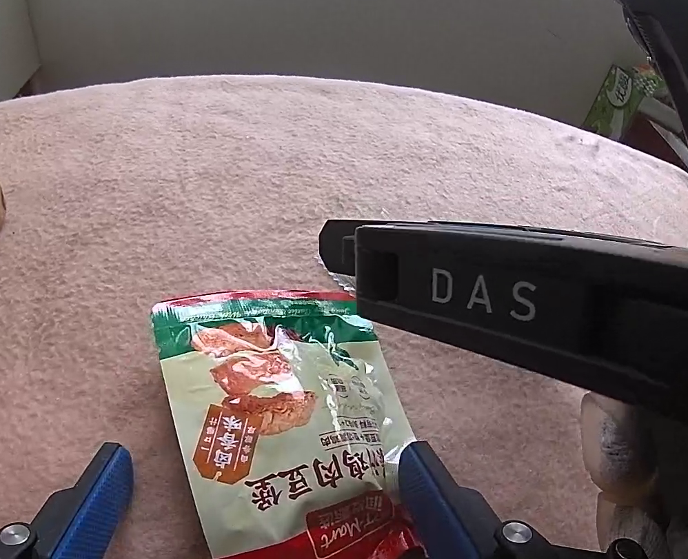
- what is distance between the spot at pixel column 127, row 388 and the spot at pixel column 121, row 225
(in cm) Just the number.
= 7.0
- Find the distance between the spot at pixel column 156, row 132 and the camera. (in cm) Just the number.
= 19.1
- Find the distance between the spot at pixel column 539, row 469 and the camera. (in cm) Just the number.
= 12.4
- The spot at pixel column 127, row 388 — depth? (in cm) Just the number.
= 10.9
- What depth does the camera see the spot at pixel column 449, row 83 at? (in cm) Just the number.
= 71.8
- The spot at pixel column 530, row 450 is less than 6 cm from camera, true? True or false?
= False
